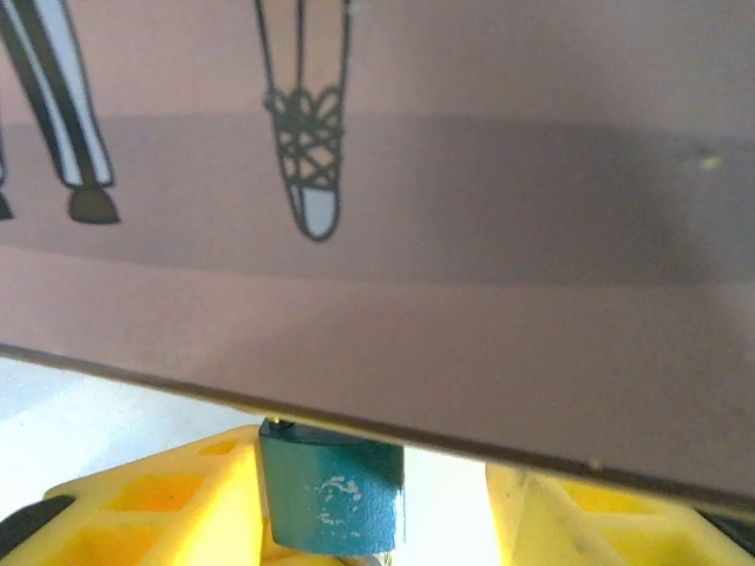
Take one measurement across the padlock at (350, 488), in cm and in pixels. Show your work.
True size ≈ 2.5 cm
Opposite edges: (265, 487), (403, 490)
Size in the image = sqrt((403 - 265)^2 + (490 - 487)^2) = 138 px
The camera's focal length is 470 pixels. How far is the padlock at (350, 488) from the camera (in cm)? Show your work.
Distance from the camera = focal length * true size / size in the image = 470 * 2.5 / 138 = 8.5 cm
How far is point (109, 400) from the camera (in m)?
0.20
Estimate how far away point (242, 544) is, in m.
0.07
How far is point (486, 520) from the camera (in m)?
0.15
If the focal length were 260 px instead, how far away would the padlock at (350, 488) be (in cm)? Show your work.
Distance from the camera = focal length * true size / size in the image = 260 * 2.5 / 138 = 4.7 cm
